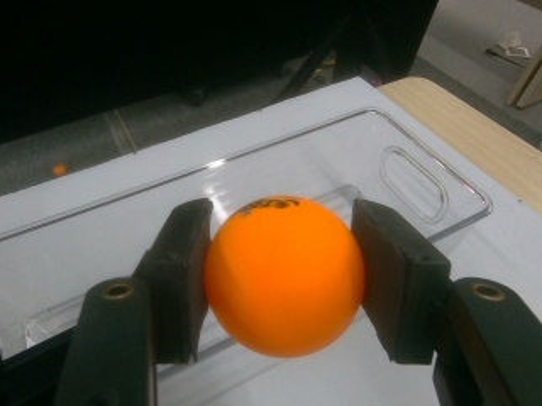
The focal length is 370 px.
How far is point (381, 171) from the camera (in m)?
0.259
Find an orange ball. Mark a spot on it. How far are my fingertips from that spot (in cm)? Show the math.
Where the fingertips would meet: at (277, 224), depth ≈ 11.2 cm
Orange ball: at (285, 263), depth ≈ 7.4 cm
Ahead = object depth - fingertip depth = 7.4 - 11.2 = -3.8 cm
Right of the fingertips ≈ -0.1 cm
Down from the fingertips ≈ 0.6 cm
Distance = sqrt(ahead^2 + right^2 + down^2) = sqrt((-3.8)^2 + (-0.1)^2 + 0.6^2) = 3.8 cm
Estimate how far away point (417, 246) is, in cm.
7.3
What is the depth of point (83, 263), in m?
0.217
